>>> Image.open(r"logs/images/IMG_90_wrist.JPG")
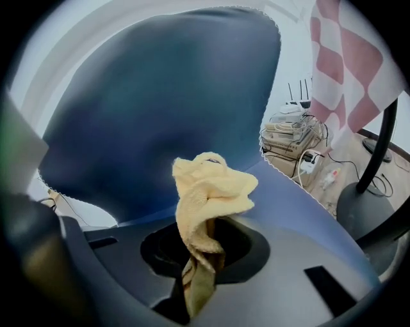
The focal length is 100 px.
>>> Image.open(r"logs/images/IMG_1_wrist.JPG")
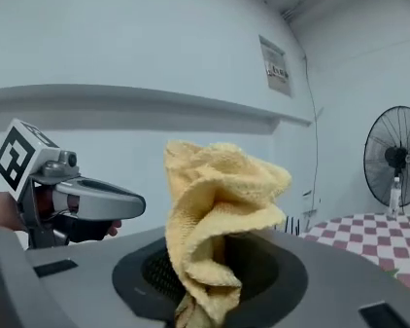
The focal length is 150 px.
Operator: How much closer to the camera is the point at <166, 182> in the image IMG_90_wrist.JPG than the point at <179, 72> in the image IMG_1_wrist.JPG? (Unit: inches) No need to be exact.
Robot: 21 inches.
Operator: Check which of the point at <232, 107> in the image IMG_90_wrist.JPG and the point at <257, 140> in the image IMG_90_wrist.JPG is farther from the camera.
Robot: The point at <257, 140> in the image IMG_90_wrist.JPG.
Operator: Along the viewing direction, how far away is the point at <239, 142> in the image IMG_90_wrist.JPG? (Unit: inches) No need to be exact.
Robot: 6 inches.
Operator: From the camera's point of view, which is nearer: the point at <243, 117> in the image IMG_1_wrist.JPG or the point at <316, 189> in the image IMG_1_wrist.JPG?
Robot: The point at <243, 117> in the image IMG_1_wrist.JPG.
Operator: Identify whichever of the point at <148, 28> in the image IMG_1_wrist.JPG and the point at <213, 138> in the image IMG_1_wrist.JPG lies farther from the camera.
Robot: The point at <213, 138> in the image IMG_1_wrist.JPG.
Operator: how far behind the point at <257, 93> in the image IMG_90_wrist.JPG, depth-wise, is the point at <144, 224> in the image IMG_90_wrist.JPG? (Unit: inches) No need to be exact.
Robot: 2 inches.
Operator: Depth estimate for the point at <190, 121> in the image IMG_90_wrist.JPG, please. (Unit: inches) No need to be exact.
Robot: 4 inches.
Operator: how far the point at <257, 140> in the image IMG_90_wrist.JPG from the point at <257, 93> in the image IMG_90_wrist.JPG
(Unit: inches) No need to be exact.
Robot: 3 inches.
